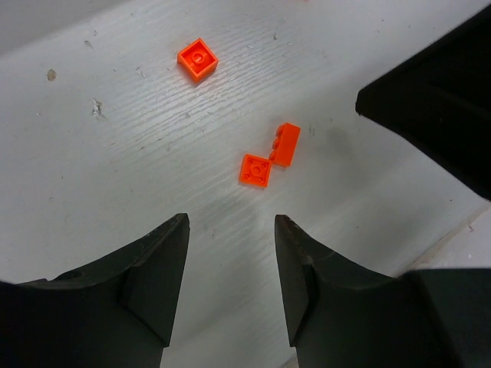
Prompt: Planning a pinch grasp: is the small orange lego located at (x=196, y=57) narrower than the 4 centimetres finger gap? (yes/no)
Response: yes

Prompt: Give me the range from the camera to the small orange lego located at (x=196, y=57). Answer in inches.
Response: 6.3

